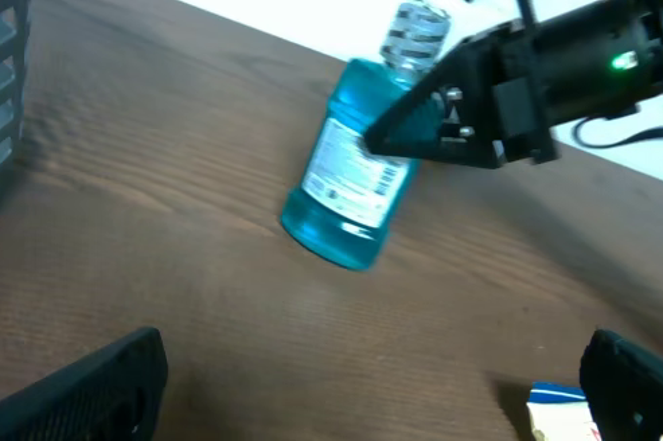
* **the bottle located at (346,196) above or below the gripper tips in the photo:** above
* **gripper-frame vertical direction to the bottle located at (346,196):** down
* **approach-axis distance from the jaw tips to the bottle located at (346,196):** 18.3 cm
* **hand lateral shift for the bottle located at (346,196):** left: 1.6 cm
